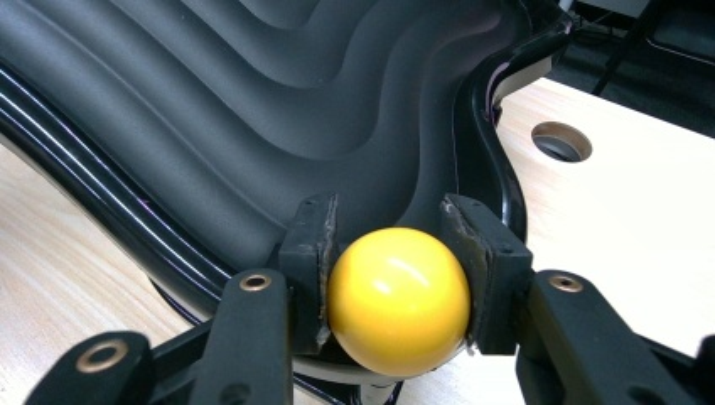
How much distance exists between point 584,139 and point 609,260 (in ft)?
0.400

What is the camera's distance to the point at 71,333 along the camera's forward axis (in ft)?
0.669

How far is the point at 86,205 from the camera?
0.105 metres

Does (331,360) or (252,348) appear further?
(331,360)

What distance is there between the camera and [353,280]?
8.0 cm

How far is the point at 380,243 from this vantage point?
0.085 meters

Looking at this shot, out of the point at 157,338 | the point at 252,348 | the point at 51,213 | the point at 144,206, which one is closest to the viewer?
the point at 252,348

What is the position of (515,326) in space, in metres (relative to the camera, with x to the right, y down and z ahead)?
(0.033, 0.026, 0.076)

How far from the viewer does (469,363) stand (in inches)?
7.82

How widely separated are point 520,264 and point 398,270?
0.024 metres

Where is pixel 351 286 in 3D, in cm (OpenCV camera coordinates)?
(-0.1, 1.8, 7.9)

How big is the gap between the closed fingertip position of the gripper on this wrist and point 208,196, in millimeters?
57

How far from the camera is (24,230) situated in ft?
0.798

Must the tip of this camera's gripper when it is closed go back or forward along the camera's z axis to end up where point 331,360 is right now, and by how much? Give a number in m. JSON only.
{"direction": "back", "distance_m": 0.025}

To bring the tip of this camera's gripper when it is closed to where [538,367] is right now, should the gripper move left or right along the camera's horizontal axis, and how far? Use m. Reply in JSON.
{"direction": "right", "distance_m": 0.025}

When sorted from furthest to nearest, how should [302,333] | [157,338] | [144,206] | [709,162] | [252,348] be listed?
1. [709,162]
2. [157,338]
3. [144,206]
4. [302,333]
5. [252,348]

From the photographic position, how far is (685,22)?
33.29 inches

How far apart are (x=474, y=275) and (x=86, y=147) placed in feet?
0.372

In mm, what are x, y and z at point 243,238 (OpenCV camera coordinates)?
(-32, 10, 104)

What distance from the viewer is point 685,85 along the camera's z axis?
139.6 centimetres

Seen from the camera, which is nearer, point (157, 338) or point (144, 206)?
point (144, 206)

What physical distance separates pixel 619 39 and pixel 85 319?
2.016 m

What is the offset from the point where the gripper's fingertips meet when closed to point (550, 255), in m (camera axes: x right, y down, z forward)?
(0.119, 0.029, 0.129)

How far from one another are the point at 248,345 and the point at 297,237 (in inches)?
1.12

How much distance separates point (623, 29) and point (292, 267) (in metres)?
1.971

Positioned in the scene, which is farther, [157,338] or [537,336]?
[157,338]

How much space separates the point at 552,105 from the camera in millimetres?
337
